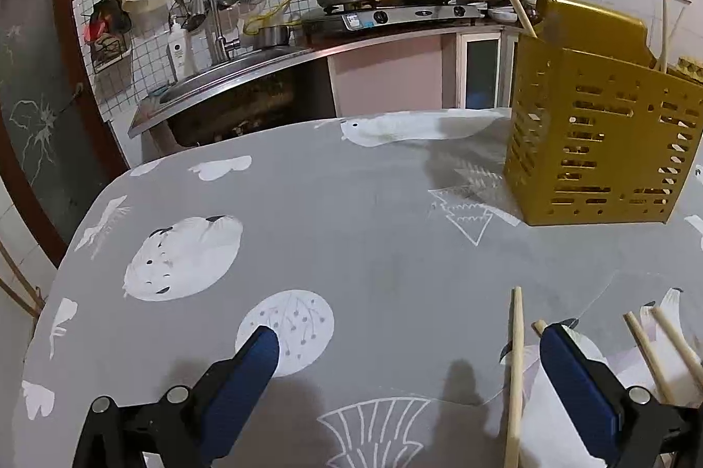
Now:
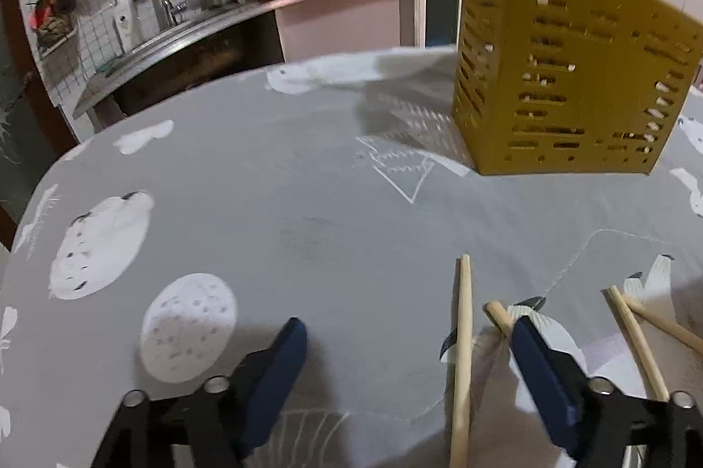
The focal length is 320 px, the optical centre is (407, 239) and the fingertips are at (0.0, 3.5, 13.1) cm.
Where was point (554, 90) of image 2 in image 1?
[587, 158]
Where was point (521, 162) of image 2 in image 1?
[561, 215]
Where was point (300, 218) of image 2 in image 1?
[380, 252]
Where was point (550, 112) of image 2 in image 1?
[584, 175]
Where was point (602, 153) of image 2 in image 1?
[625, 206]
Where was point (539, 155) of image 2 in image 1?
[575, 209]
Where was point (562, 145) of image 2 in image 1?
[593, 201]
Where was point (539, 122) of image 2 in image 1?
[575, 183]
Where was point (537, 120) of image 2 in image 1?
[574, 182]
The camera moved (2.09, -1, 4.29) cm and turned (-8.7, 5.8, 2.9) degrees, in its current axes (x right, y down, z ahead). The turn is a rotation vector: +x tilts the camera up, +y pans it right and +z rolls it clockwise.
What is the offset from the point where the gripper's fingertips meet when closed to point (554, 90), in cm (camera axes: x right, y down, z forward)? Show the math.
Match in image 1: (587, 158)
Lens distortion: too large to triangulate
Depth ≈ 14.1 cm
Right of the camera ≈ 7.7 cm
Down from the camera ≈ -7.8 cm
From the fingertips = (right, down, depth) - fingertips = (7.7, -7.8, 14.1) - (0.0, 3.5, 13.1) = (7.7, -11.3, 1.0) cm
If I closed now, would that point be between the fingertips? no
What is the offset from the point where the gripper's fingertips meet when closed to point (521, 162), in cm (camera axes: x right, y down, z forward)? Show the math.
Match in image 1: (561, 215)
Lens distortion: small
With the camera's turn undone = (561, 215) rotated by (8.7, -5.8, -2.9) degrees = (523, 160)
Parallax in x = 523 - 521 = 2 px, too small to triangulate
Depth ≈ 17.7 cm
Right of the camera ≈ 6.8 cm
Down from the camera ≈ -4.6 cm
From the fingertips = (right, down, depth) - fingertips = (6.8, -4.6, 17.7) - (0.0, 3.5, 13.1) = (6.8, -8.1, 4.6) cm
If I closed now, would that point be between the fingertips? no
